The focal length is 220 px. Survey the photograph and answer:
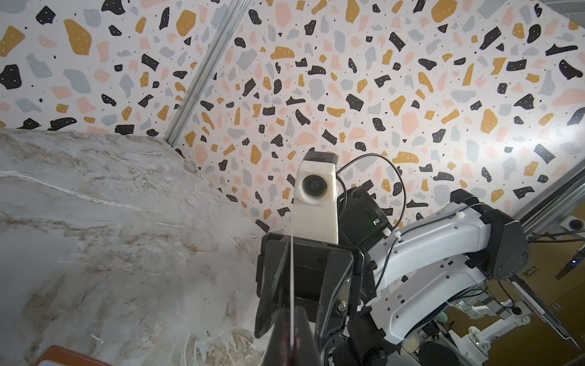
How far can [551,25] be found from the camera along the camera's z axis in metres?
0.610

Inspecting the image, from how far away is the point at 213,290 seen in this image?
41.8 cm

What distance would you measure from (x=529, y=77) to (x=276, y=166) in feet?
2.459

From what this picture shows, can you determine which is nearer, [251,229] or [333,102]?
[251,229]

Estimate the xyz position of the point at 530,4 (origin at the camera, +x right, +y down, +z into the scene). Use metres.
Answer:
(0.622, -0.436, 0.616)

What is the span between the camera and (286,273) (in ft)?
0.661

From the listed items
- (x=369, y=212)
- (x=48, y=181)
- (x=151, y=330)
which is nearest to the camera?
(x=369, y=212)

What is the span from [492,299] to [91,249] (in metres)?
1.018

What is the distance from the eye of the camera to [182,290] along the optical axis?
0.377 metres

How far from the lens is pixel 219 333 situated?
1.176 feet

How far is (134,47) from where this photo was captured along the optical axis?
21.11 inches

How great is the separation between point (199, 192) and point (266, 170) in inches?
9.19

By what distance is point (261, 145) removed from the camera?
77.2cm

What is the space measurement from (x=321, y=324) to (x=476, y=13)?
872 mm

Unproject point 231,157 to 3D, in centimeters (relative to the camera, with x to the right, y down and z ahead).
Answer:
(-21.6, -8.1, 79.4)

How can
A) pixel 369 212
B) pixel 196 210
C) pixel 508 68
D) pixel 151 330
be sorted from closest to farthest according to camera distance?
pixel 369 212 < pixel 151 330 < pixel 196 210 < pixel 508 68

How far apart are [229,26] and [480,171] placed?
870 mm

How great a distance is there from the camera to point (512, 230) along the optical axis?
1.007ft

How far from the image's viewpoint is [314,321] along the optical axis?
19.8 cm

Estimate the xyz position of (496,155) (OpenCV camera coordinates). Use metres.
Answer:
(0.598, -0.074, 0.664)

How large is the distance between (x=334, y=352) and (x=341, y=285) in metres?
0.393

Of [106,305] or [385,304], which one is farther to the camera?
[385,304]

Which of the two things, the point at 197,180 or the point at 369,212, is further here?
the point at 197,180
